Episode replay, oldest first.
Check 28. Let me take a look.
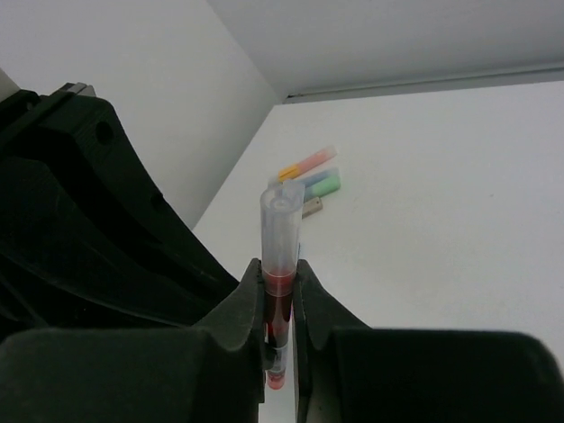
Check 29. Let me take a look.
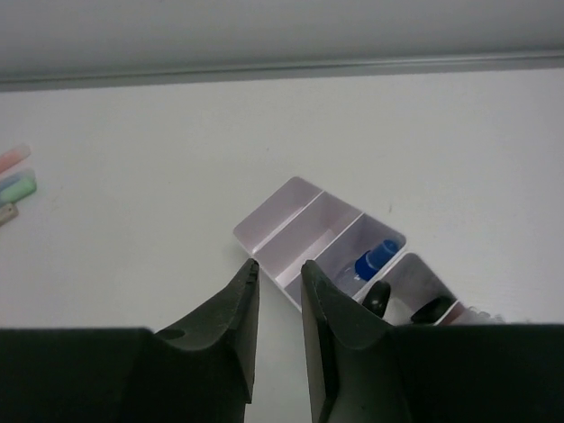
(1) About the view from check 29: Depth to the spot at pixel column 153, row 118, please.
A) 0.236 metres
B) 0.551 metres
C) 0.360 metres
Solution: B
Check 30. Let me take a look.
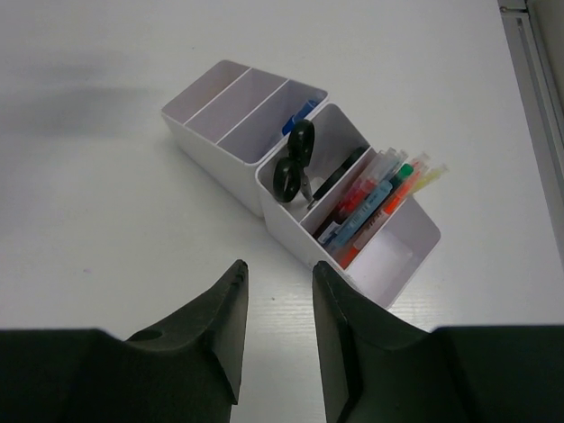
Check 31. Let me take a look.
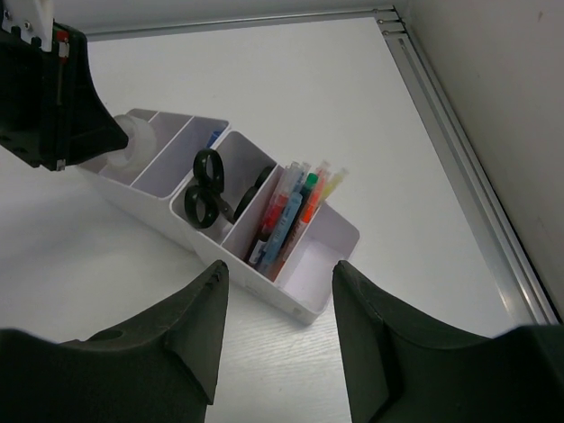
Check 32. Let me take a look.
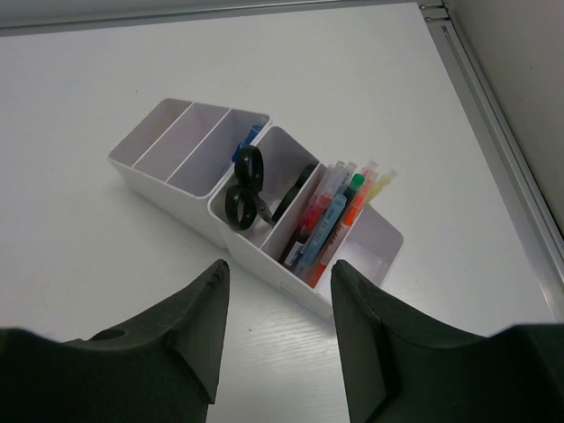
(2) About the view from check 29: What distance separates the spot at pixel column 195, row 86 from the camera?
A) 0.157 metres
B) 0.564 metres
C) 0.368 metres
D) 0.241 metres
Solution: B
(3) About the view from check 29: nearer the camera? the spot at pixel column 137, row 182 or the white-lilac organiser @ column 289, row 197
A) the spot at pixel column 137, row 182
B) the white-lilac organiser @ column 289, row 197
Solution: B
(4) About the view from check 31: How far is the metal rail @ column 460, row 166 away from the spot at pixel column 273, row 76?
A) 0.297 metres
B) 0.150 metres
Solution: A
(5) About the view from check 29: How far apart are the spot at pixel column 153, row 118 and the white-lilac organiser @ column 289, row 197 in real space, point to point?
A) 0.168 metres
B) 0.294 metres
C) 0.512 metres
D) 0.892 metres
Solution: B
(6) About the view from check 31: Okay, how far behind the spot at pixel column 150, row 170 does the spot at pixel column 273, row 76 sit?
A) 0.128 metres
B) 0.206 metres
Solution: B
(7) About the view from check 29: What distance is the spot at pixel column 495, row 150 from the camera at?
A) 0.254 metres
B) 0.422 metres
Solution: B
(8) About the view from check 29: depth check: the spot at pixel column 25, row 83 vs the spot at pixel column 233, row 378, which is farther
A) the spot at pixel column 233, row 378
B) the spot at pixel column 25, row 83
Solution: B
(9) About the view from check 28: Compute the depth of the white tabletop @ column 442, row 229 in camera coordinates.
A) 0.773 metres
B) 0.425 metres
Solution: B
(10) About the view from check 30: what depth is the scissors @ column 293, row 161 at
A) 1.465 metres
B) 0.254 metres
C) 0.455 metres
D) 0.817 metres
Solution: B
